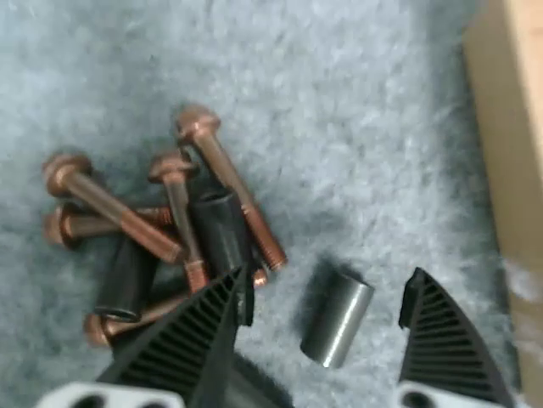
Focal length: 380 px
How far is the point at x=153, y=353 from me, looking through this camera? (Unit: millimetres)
85 mm
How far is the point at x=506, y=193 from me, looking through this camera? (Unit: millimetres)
143 mm
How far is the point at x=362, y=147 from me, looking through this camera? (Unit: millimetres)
165 mm
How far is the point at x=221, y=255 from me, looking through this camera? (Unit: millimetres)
142 mm
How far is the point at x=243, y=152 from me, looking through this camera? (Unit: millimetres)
168 mm
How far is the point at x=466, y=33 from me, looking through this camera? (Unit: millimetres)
162 mm
